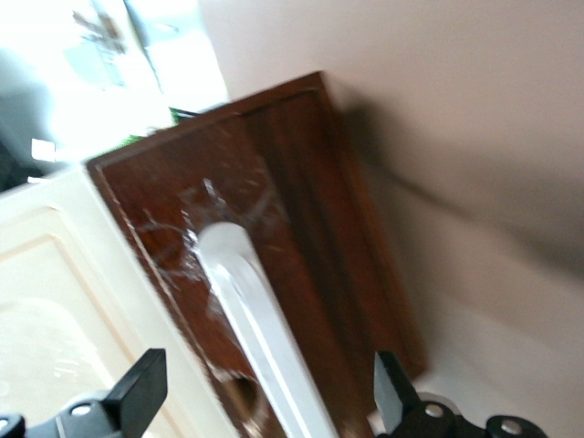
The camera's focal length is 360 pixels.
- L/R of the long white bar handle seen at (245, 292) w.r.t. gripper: Left.
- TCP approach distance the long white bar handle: 10cm.
